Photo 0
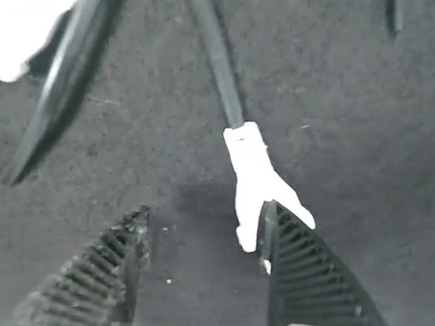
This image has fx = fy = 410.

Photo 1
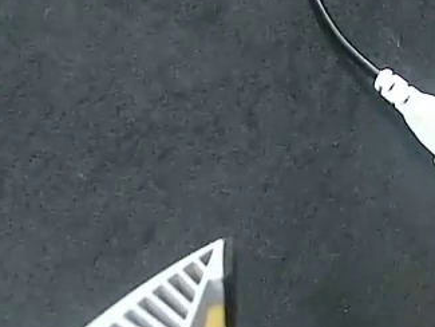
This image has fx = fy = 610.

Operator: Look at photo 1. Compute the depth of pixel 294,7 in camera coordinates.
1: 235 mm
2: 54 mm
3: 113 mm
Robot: 1
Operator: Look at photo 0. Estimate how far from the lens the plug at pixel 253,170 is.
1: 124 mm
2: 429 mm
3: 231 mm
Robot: 1
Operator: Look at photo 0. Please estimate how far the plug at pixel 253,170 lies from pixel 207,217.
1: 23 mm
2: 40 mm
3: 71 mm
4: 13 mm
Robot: 1
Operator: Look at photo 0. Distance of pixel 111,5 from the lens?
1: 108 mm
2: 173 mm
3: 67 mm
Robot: 1
